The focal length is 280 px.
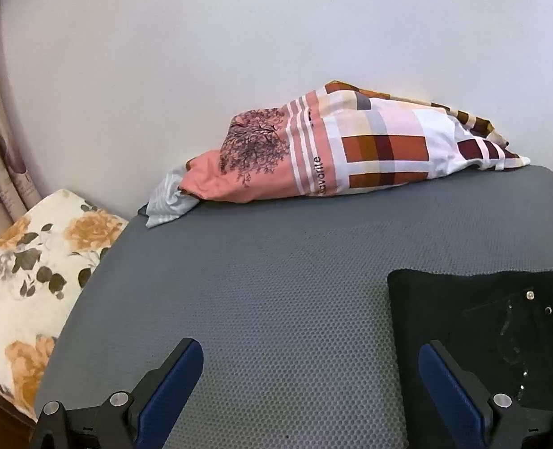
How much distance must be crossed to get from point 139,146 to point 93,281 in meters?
0.381

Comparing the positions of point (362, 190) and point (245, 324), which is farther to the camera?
point (362, 190)

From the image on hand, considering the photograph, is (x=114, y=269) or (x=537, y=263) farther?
(x=114, y=269)

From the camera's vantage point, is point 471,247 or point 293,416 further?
point 471,247

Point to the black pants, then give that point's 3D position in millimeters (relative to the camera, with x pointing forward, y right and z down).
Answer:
(486, 317), at (203, 208, 87)

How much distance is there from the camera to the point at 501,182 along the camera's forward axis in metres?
0.442

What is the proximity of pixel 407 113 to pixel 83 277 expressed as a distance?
0.793 meters

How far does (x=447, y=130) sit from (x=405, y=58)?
0.671ft

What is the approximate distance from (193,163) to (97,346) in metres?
0.431

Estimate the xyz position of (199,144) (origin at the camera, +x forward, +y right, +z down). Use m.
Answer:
(0.678, -0.202, -0.210)

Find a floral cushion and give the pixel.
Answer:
[31,263]

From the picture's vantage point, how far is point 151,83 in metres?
0.587

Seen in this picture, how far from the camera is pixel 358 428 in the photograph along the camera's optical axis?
19.0 cm

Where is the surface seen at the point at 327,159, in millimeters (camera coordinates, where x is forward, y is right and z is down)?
(480, 89, -118)

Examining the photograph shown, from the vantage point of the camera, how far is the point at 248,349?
11.66 inches

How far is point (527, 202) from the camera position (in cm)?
37.4

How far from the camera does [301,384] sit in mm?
245

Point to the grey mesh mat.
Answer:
(285,273)

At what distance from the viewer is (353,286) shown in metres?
0.337

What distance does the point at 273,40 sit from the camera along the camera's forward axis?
52.6cm
